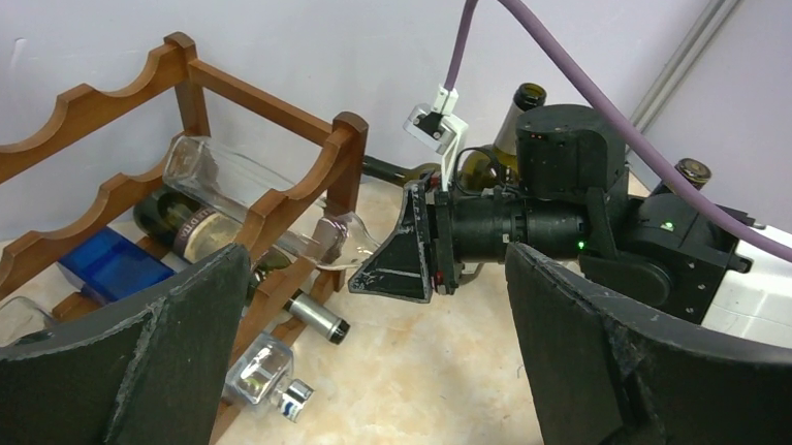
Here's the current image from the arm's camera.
**Question:** Would 5.9 inches of travel straight ahead put the fingertips further forward than the wine bottle at 184,225? Return JSON.
**Answer:** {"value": false}

**Question:** If we want the gripper farther from the wine bottle at 184,225, do we nudge it right or left? Return JSON.
**Answer:** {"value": "right"}

